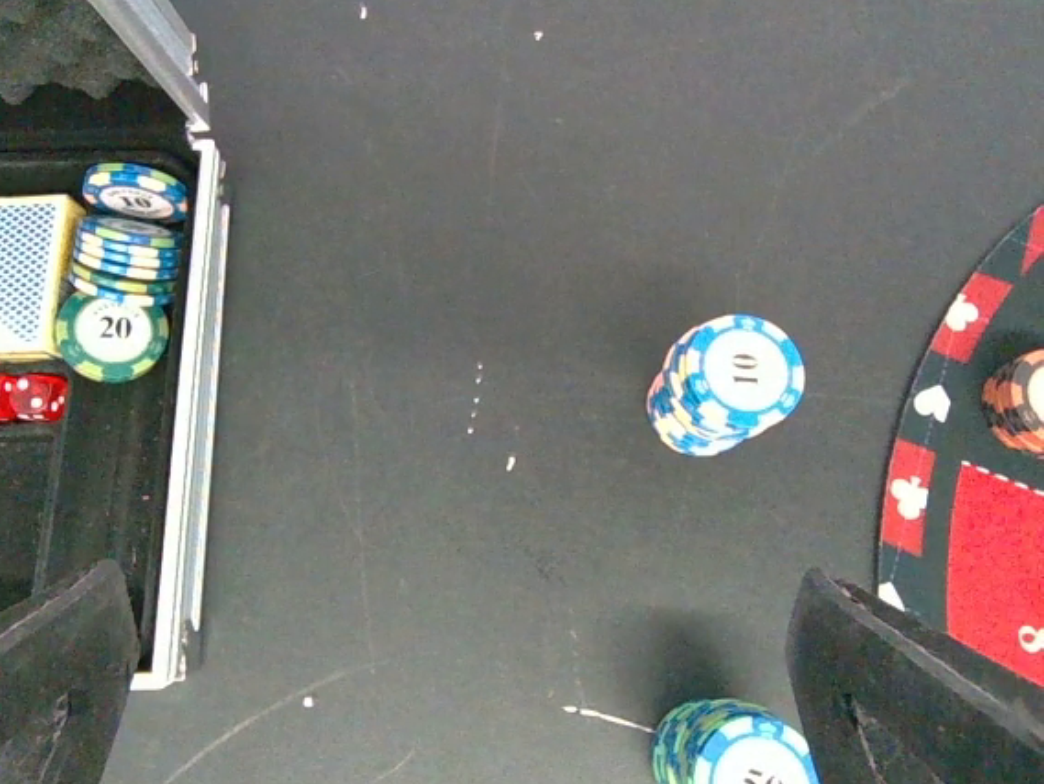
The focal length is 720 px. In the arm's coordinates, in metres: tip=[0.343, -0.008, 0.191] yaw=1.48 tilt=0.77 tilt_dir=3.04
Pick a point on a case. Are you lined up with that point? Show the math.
Case: at (200, 380)
Spot straight below the gripper: (463, 611)
Offset right in the image ≈ -0.100 m
Offset up in the image ≈ 0.081 m
Image right, in the arm's axes = (cos(yaw), sin(yaw)) = (cos(1.48), sin(1.48)) = (0.091, 0.996)
Image up, in the arm's axes = (-sin(yaw), cos(yaw)) = (-0.996, 0.091)
Move = offset right · image right + offset up · image up = -0.100 · (0.091, 0.996) + 0.081 · (-0.996, 0.091) = (-0.090, -0.092) m
Goal = tip + move = (0.343, -0.008) + (-0.090, -0.092) = (0.253, -0.100) m
Length of the move = √((-0.090)² + (-0.092)²) = 0.129 m
Lined up (within 0.02 m)? 0.129 ≥ 0.02, so no
